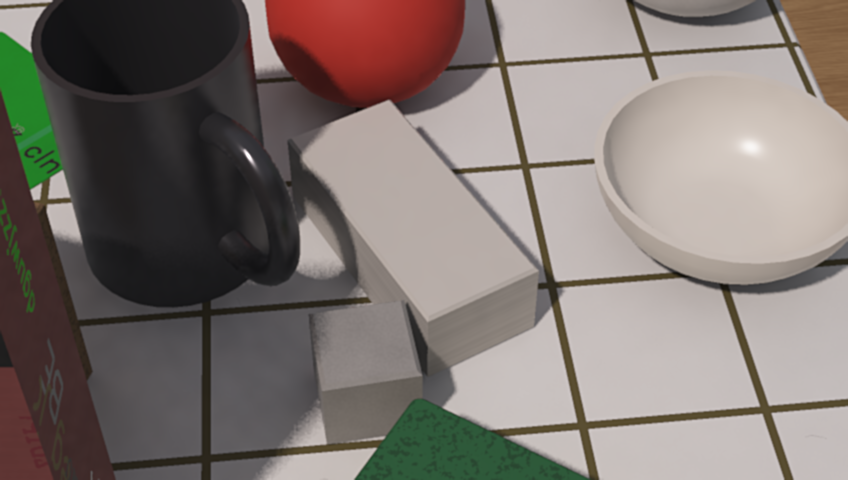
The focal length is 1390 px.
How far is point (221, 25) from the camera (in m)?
0.453
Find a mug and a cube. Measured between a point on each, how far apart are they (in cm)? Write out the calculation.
Mug: pixel (165, 147), depth ≈ 41.9 cm
Cube: pixel (364, 369), depth ≈ 41.6 cm
Offset across the image ≈ 9.0 cm
Depth offset = 41.9 - 41.6 = 0.3 cm
Total distance = √(offset across the image² + depth offset²) = √(9.0² + 0.3²) = 9.0 cm
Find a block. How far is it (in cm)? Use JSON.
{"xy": [413, 234], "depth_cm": 45.4}
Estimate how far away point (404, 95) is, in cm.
52.0
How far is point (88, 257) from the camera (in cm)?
47.7
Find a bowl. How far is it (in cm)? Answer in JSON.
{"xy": [726, 175], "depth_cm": 51.0}
